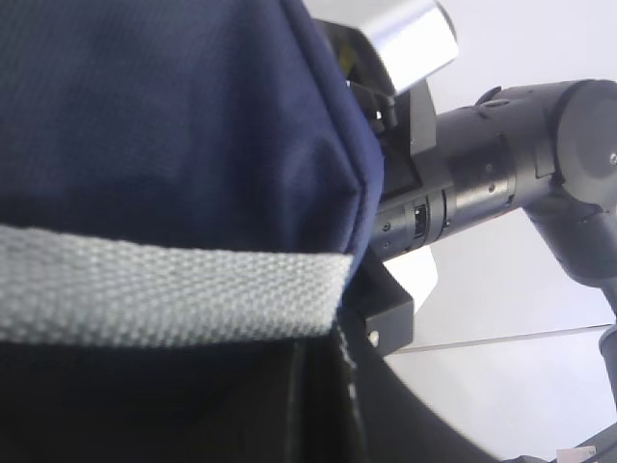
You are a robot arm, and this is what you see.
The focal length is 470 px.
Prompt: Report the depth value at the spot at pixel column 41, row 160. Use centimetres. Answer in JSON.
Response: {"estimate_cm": 9.3}

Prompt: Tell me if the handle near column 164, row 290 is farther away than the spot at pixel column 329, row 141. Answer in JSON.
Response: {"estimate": false}

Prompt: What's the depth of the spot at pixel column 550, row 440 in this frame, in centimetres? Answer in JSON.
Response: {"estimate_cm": 102.9}

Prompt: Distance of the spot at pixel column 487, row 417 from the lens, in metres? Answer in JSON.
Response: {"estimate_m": 1.071}

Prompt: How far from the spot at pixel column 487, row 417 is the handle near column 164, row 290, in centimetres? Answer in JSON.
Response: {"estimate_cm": 115.4}

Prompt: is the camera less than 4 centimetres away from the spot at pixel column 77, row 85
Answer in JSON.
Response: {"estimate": false}

